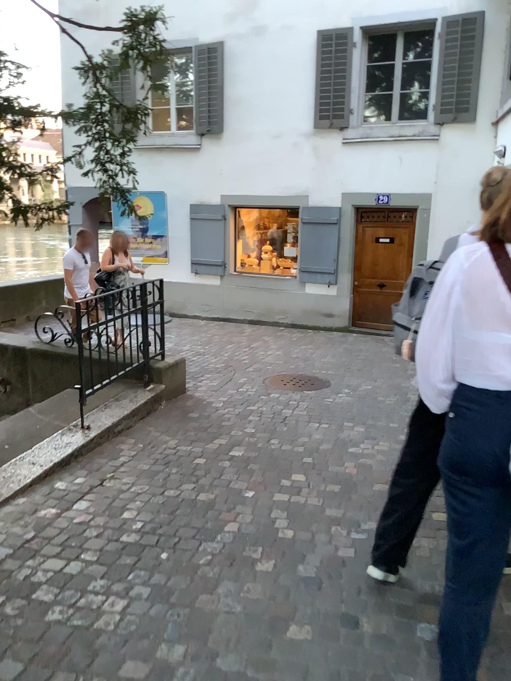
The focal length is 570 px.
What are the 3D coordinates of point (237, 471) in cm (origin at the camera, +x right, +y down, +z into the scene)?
(-11, 89, 364)

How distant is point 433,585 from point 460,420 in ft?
4.20

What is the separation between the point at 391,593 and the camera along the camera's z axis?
2369mm

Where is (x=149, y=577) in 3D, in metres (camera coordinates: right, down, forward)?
(-0.46, 1.07, 2.49)

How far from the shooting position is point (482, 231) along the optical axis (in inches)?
58.7

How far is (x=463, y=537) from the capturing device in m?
1.59

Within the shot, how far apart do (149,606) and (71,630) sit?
30 cm

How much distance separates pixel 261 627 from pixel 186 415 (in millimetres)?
2789

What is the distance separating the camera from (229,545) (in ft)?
9.00

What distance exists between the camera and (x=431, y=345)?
1.56 metres

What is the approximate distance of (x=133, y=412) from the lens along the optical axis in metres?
4.68

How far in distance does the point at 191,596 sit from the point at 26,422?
2455mm

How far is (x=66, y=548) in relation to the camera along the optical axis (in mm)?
2721

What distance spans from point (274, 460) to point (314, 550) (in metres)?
1.15

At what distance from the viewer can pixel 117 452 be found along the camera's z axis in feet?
13.0

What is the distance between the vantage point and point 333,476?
11.6 feet

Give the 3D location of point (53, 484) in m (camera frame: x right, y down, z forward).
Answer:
(-1.21, 0.91, 3.42)
